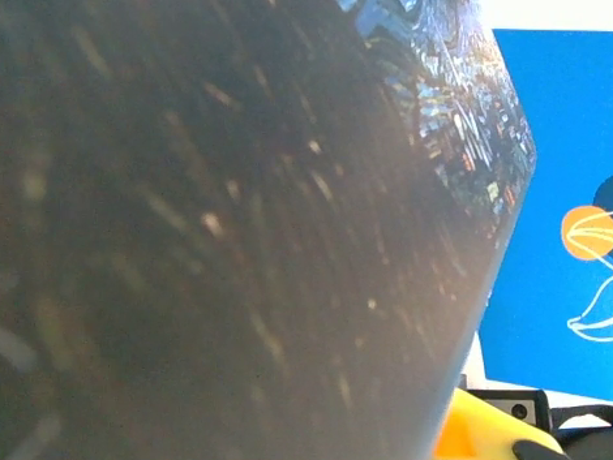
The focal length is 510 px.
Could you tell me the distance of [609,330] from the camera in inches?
22.53

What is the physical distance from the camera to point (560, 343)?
1.938ft

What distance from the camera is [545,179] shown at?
0.581m

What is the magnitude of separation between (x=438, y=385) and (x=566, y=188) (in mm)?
582

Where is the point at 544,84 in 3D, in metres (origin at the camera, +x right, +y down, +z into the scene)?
(0.276, -0.169, 0.573)

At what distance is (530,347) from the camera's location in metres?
0.602

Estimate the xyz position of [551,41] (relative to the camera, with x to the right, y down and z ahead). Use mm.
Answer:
(283, -219, 567)

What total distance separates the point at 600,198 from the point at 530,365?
21.1 cm

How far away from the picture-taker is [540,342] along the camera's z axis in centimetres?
59.8

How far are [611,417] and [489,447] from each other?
0.777ft

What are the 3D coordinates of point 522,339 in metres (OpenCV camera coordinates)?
(0.256, 0.130, 0.604)

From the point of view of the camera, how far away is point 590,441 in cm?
24.5

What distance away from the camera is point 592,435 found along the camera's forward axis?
24.6cm

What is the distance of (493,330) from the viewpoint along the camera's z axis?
613 millimetres

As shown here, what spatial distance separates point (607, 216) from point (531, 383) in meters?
0.214

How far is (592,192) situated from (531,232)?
8.1cm

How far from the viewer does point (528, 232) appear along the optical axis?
1.941ft

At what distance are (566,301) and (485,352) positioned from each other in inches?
4.40
